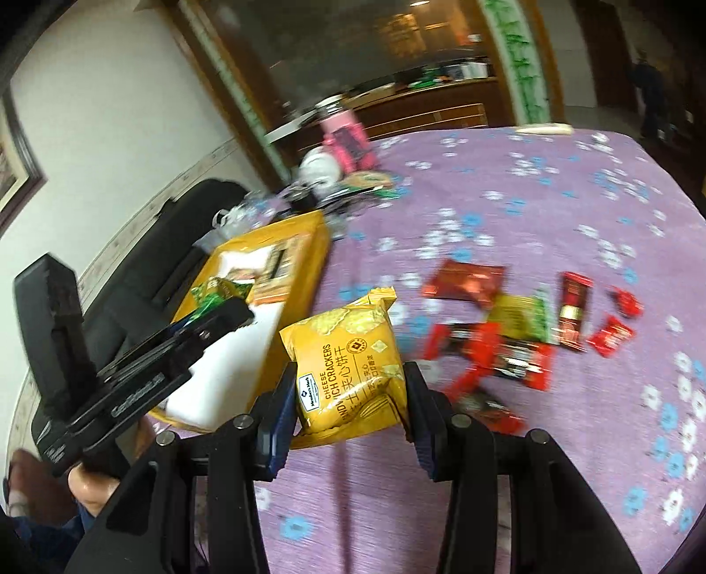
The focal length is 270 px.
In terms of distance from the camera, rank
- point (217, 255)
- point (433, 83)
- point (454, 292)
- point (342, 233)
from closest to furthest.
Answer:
point (454, 292) < point (342, 233) < point (217, 255) < point (433, 83)

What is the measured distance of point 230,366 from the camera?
299 millimetres

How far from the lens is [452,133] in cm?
51.2

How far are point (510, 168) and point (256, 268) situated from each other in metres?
0.443

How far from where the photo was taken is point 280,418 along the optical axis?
8.1cm

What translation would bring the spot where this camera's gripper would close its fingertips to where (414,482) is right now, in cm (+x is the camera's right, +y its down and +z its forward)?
(4.1, 8.9, 2.0)

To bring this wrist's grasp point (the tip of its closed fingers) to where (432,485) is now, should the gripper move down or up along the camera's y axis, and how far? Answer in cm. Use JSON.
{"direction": "down", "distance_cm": 8.9}

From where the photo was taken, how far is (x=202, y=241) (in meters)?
1.017

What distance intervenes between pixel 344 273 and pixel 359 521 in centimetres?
26.1

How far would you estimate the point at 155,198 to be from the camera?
1.166 metres

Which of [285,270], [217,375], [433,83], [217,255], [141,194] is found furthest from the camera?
[141,194]

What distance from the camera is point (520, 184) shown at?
0.321 meters

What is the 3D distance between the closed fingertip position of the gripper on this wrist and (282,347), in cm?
14.0

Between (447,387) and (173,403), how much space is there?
13.65 inches

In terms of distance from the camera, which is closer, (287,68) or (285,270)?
(285,270)

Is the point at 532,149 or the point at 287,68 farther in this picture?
the point at 287,68

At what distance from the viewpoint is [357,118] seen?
1.050 m

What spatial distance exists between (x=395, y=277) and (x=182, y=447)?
0.846 feet

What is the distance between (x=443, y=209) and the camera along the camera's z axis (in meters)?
0.345

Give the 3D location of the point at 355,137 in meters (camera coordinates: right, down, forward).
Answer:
(0.007, -0.329, 0.489)

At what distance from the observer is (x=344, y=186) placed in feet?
1.438

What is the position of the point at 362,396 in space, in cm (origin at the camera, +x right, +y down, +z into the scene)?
(0.4, 3.6, 9.4)

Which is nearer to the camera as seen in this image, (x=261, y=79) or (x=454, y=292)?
(x=454, y=292)

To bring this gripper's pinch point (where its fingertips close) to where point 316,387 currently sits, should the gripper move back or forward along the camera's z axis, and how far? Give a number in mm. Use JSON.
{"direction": "back", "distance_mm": 31}

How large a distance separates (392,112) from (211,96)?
1.121 metres

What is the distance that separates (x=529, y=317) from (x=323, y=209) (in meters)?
0.371

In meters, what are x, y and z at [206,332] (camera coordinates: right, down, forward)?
(-0.087, 0.021, 0.144)
